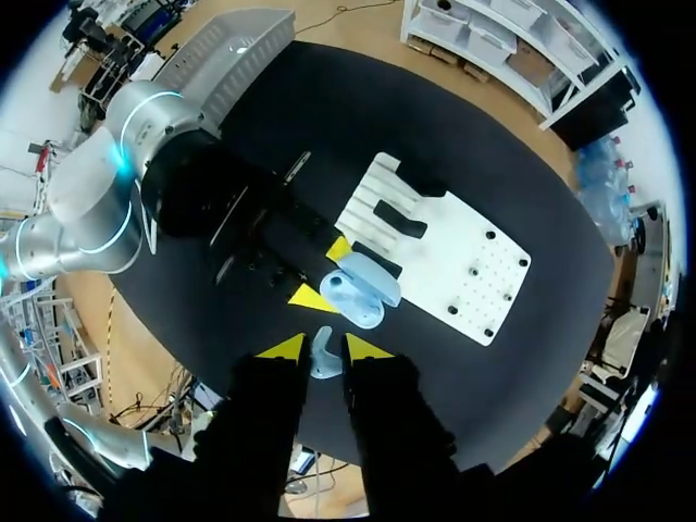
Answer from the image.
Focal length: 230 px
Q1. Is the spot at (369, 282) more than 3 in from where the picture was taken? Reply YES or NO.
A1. YES

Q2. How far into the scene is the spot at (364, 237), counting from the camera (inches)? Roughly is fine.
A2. 12 in

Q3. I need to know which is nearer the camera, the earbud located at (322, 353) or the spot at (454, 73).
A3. the earbud located at (322, 353)

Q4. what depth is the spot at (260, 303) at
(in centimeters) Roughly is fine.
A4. 32 cm

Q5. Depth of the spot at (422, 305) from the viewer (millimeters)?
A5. 288 mm

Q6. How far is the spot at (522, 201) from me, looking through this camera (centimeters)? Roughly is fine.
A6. 27 cm

